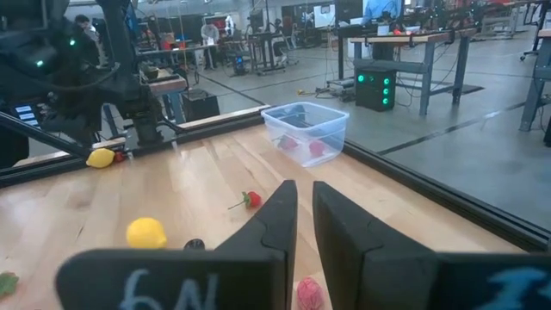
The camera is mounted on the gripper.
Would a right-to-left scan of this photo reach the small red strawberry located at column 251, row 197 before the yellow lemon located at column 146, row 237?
yes

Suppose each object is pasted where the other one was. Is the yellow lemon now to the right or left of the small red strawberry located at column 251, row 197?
right

